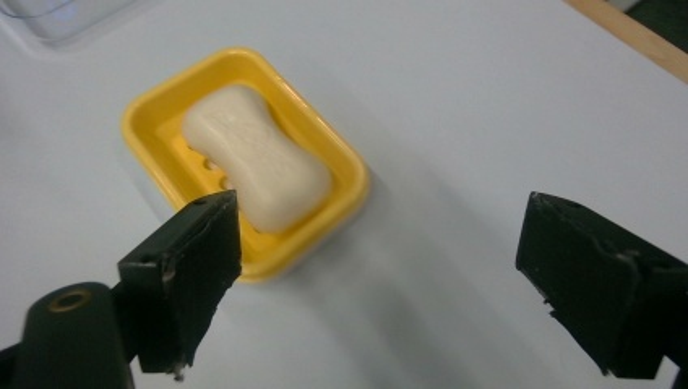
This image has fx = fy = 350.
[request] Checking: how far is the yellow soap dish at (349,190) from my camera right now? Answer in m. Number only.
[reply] 0.187
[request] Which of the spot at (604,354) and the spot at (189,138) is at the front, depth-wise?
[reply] spot at (604,354)
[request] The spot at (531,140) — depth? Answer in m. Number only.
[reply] 0.247
